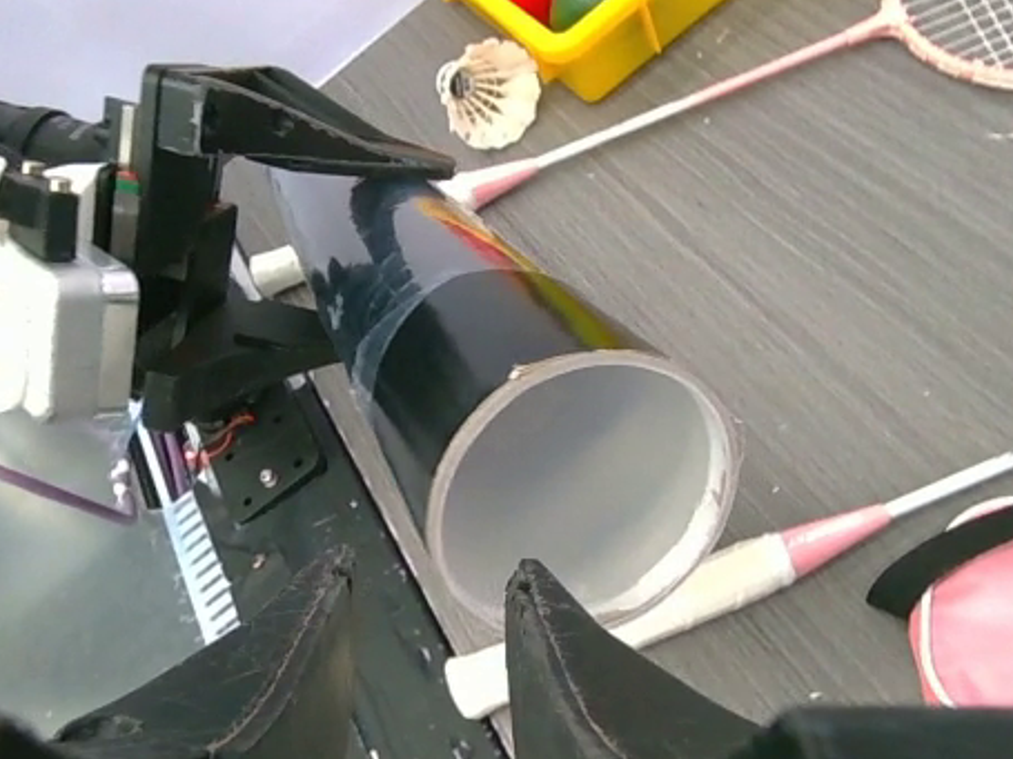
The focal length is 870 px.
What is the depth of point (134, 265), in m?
0.264
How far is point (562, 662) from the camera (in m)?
0.096
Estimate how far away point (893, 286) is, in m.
0.417
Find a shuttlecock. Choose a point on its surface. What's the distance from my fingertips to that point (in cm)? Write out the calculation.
Where the fingertips would meet: at (427, 574), depth ≈ 14.9 cm
Shuttlecock: at (488, 90), depth ≈ 57.2 cm
Ahead = object depth - fingertip depth = 57.2 - 14.9 = 42.3 cm
Right of the fingertips ≈ 3.2 cm
Down from the fingertips ≈ -26.7 cm
Straight-line distance = sqrt(ahead^2 + right^2 + down^2) = sqrt(42.3^2 + 3.2^2 + (-26.7)^2) = 50.1 cm
